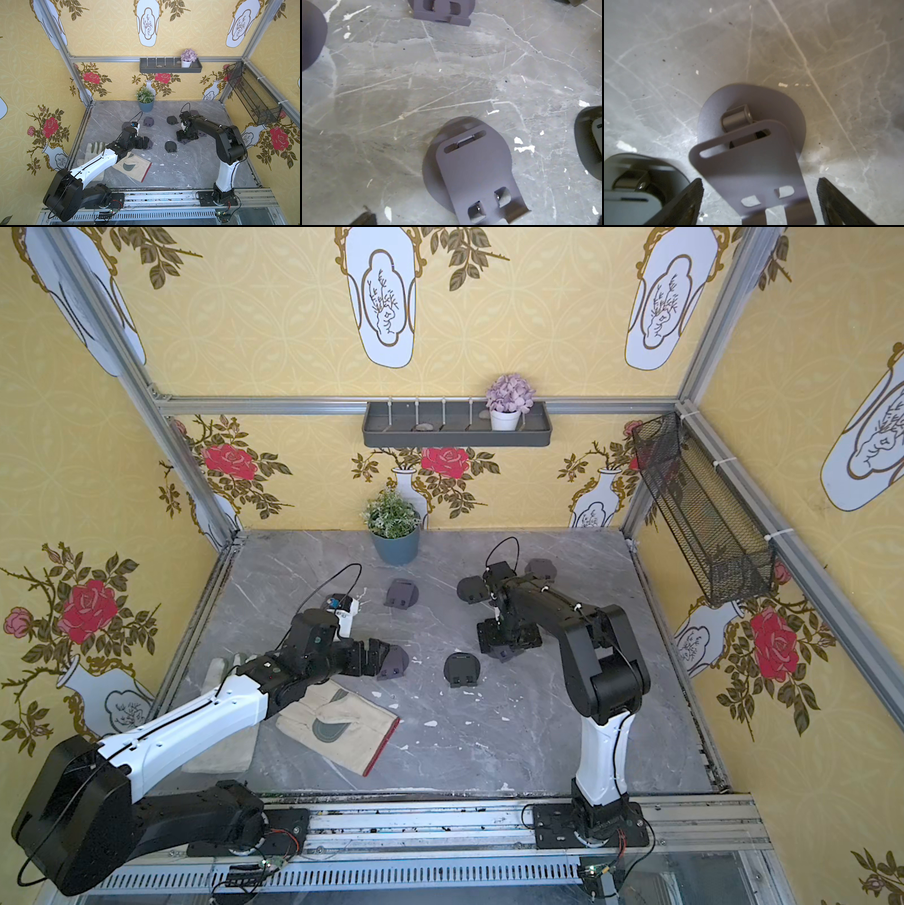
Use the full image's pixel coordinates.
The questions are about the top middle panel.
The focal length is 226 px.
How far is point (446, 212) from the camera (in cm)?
19.9
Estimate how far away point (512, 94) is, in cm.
25.5
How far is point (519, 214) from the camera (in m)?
0.191
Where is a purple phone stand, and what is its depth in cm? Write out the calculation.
Position in the image: (475, 179)
Edge pixels: (438, 202), (510, 151)
Size in pixels = sqrt((510 - 438)**2 + (202 - 151)**2) = 88 px
Physical size ~ 8.2 cm
Distance from the camera = focal length * physical size / size in pixels = 226 * 8.2 / 88 = 21.1 cm
